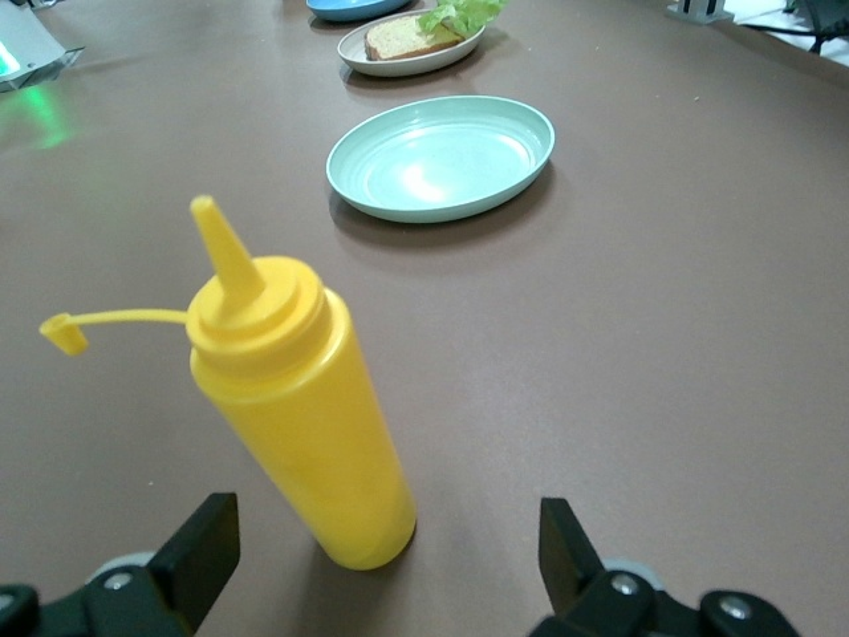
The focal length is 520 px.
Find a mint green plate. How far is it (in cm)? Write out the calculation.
Location: (438, 159)
Opposite edges: (327, 178), (554, 140)
Apparent span = √((554 − 327)² + (178 − 140)²) = 230 px
Real span ≈ 19.5 cm
Depth = focal length × real span / apparent span = 520 × 19.5 / 230 = 44.1 cm
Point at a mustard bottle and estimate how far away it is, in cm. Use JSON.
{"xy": [275, 358], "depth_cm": 13.0}
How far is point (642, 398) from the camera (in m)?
0.27
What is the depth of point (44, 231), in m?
0.50
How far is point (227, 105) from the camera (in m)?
0.66
